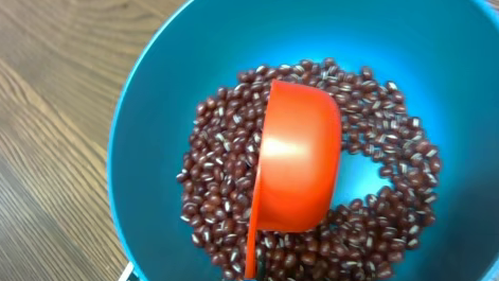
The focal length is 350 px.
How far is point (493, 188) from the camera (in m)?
0.126
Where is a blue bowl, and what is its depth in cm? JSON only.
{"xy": [437, 44], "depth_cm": 14.8}
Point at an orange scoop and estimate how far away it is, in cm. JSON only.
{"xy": [302, 125], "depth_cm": 12.2}
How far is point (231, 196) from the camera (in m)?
0.180
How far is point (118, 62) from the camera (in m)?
0.308
